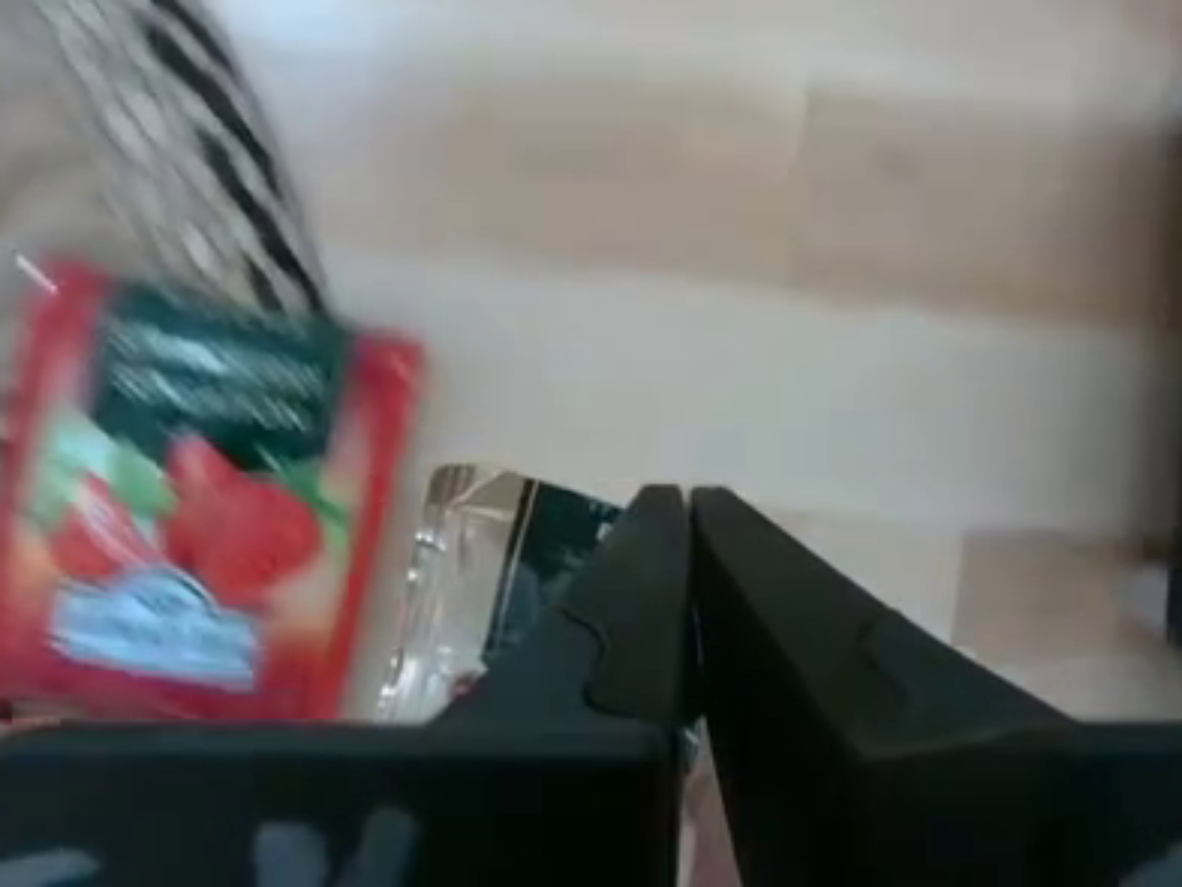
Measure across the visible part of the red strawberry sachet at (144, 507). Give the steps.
True span ~ 6.6 cm
Edge pixels: (1, 478), (372, 555)
Span in the image = sqrt((372 - 1)**2 + (555 - 478)**2) = 379 px
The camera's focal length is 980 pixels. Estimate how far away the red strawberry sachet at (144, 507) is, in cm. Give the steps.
Distance from the camera = focal length * true span / span in the image = 980 * 6.6 / 379 = 17.1 cm
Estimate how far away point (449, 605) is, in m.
0.182
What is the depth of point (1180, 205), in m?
0.204
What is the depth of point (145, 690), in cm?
17.0
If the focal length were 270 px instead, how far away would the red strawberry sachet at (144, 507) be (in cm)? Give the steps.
Distance from the camera = focal length * true span / span in the image = 270 * 6.6 / 379 = 4.7 cm
